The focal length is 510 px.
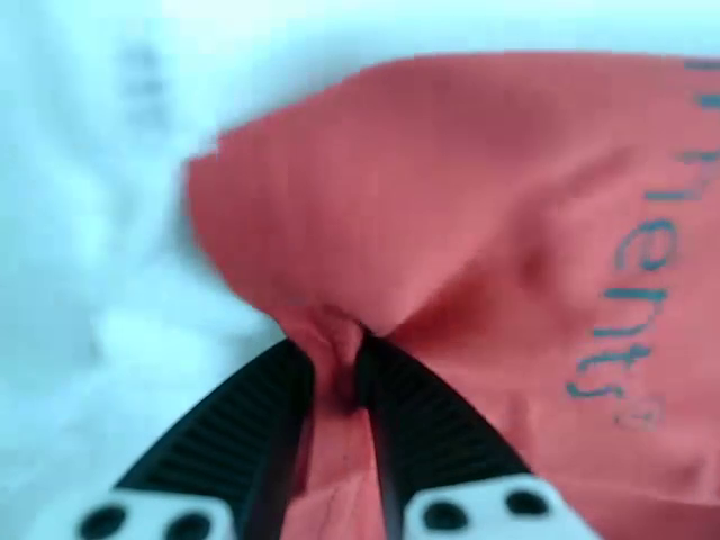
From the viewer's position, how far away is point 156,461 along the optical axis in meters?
0.086

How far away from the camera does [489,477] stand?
82mm

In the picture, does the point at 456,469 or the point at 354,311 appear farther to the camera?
the point at 354,311

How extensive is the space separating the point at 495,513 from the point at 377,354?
0.154 ft

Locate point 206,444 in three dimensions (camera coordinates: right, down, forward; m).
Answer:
(-0.027, 0.031, 0.090)

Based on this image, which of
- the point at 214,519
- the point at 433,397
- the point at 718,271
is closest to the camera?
the point at 214,519

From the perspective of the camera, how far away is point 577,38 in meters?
0.103

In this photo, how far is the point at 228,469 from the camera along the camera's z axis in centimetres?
8.5

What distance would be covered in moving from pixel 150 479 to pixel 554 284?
0.093 m

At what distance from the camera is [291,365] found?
112 millimetres

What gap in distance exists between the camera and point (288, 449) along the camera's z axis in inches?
4.02

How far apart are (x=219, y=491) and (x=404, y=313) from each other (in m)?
0.058

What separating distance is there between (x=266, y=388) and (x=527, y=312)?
6.5 cm

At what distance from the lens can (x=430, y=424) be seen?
9.3 centimetres

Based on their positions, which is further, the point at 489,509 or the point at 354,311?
the point at 354,311

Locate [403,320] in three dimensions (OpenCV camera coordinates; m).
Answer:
(0.011, 0.012, 0.124)

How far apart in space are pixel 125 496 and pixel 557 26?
0.114 meters

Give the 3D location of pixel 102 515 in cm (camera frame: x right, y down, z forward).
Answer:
(-3.8, 3.6, 7.5)

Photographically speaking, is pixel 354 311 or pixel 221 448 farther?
pixel 354 311

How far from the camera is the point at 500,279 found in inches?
4.78

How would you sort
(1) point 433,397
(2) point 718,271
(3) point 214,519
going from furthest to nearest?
(2) point 718,271
(1) point 433,397
(3) point 214,519

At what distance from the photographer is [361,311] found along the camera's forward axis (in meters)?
0.120
